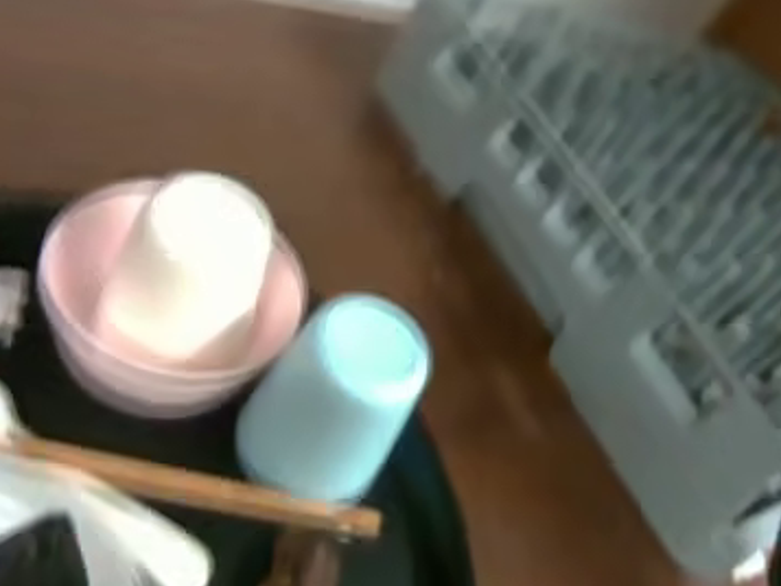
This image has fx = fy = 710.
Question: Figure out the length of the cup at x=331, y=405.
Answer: Around 3.9 inches.

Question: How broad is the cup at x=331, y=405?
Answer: Around 2.4 inches.

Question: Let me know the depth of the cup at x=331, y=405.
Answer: Around 11.8 inches.

